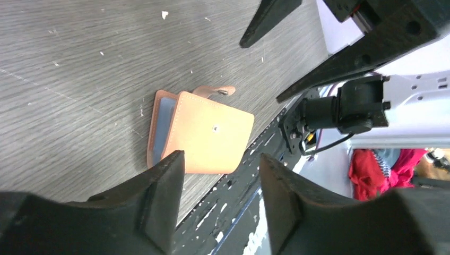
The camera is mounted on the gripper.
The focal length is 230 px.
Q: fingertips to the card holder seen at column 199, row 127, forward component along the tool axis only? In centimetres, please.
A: 5.3 centimetres.
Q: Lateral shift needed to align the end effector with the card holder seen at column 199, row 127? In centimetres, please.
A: 2.1 centimetres to the left.
